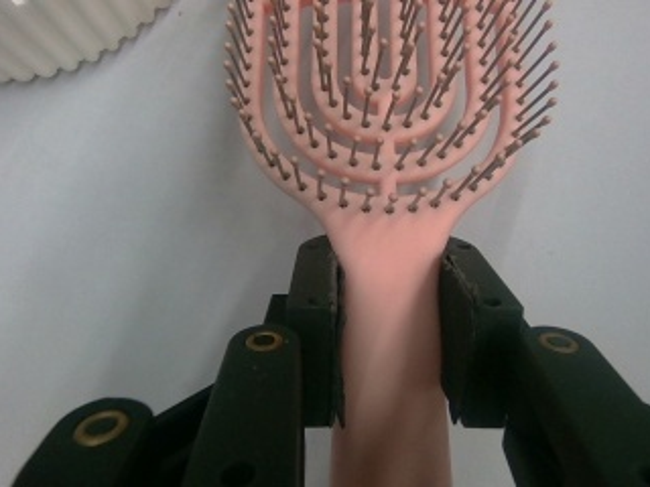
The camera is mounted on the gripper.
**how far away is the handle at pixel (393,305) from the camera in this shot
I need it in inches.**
Approximately 3.2 in.

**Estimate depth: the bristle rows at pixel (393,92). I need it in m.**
Looks like 0.083 m.

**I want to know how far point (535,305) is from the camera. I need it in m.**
0.129 m or so.

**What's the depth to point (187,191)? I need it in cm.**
The depth is 13.9 cm.

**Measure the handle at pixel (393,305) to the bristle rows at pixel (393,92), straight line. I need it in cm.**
I'd say 4.0 cm.

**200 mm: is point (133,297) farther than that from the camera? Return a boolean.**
false

